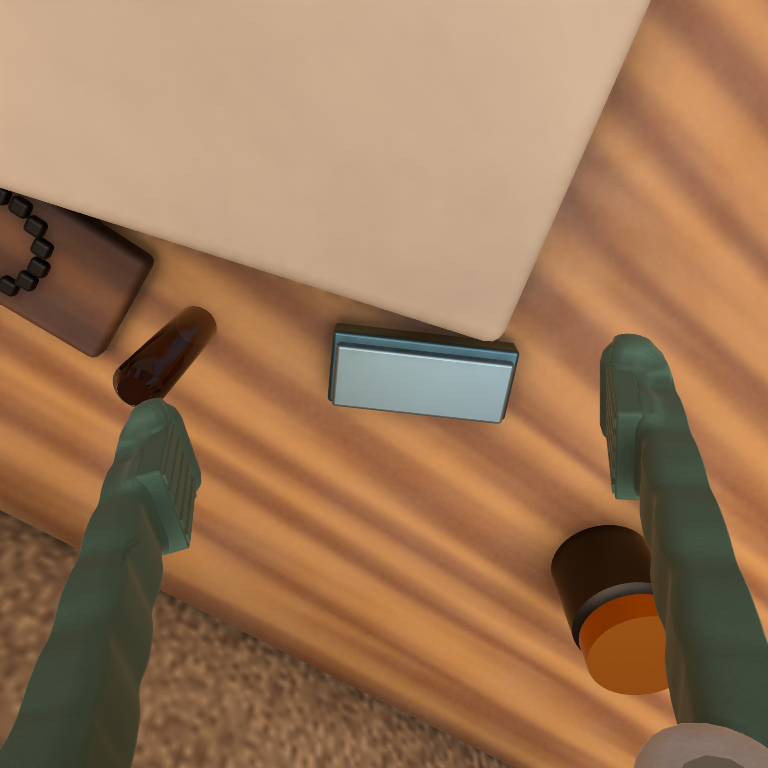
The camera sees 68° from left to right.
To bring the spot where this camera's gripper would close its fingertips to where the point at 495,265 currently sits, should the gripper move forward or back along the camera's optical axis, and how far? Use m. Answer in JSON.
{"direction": "forward", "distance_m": 0.046}

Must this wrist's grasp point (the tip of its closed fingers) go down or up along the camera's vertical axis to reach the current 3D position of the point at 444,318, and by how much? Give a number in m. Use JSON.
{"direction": "up", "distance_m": 0.036}

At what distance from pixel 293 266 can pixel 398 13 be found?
0.306 ft

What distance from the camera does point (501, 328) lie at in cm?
23.5

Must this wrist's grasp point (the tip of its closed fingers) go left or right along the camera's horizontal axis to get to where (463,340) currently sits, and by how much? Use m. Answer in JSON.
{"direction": "right", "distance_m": 0.037}

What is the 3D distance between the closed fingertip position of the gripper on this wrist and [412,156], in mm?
96

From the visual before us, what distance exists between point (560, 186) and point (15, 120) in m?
0.198

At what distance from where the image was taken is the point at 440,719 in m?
0.406

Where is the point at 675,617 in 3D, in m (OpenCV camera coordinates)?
(0.044, 0.035, 0.085)

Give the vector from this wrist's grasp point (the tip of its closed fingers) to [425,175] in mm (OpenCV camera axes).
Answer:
(13, -85, 32)

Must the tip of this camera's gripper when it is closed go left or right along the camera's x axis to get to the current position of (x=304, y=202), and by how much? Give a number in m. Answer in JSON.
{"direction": "left", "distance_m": 0.032}

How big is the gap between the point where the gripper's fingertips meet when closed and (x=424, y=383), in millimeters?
98

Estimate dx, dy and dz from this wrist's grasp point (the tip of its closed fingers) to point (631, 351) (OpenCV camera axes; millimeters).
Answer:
(64, -18, -24)

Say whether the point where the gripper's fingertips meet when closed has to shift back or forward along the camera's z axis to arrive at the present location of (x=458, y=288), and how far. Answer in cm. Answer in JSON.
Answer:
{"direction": "forward", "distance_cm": 5.0}

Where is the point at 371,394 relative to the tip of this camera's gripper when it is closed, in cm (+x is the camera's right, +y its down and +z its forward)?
(-0.8, -0.4, 9.9)

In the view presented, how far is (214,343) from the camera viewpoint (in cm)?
28.7

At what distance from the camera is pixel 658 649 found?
0.925ft

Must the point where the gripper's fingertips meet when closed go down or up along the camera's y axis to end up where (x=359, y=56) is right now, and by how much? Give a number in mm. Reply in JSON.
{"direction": "up", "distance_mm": 120}

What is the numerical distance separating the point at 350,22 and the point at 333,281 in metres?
0.088

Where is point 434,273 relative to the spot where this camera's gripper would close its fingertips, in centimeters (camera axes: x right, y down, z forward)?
(1.8, -5.2, 4.8)
